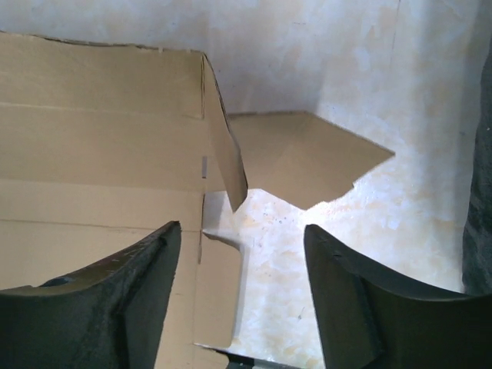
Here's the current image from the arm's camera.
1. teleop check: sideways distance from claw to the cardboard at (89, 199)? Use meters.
0.190 to the left
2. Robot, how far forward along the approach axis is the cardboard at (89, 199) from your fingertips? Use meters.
0.147
